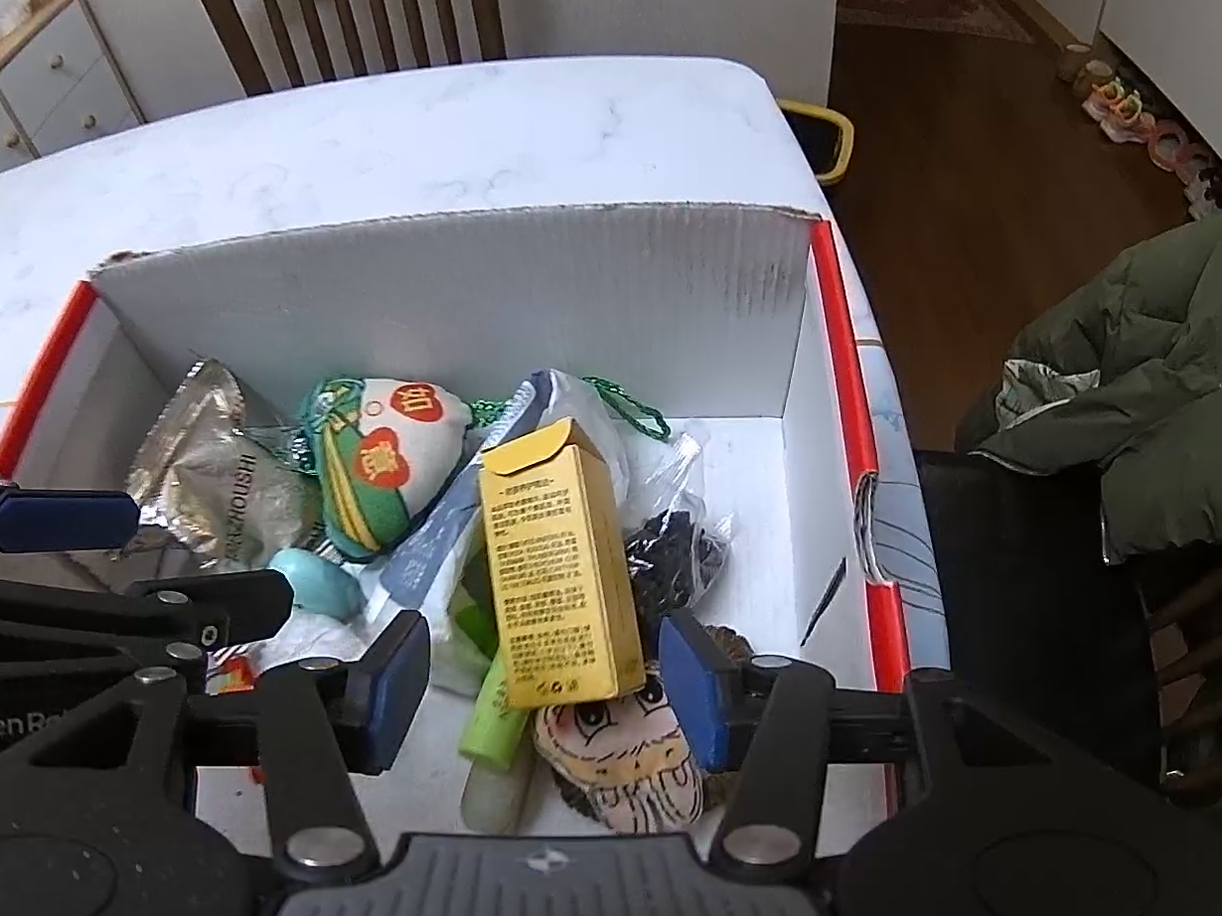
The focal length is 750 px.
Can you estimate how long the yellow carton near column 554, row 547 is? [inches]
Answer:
3.0 inches
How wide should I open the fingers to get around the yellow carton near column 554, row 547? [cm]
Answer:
3.7 centimeters
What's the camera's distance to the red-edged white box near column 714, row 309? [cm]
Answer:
25.4 centimeters
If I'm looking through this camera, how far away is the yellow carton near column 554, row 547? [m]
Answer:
0.200 meters
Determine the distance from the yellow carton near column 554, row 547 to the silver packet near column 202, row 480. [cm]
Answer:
15.3 centimeters
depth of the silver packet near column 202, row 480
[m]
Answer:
0.268 meters
